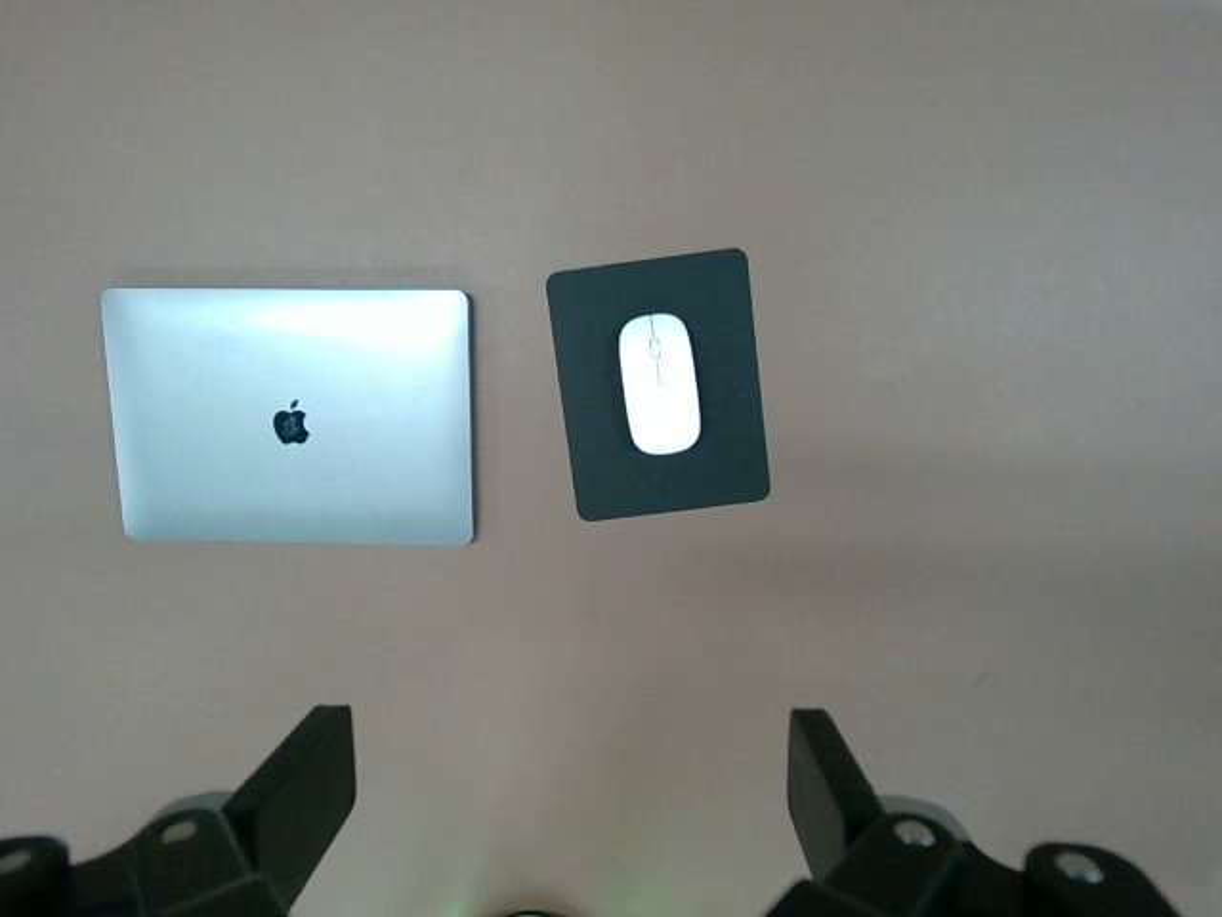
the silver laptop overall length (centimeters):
30
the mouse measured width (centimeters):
6
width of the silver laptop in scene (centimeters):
21
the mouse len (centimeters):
11
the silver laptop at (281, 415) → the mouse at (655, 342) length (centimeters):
32
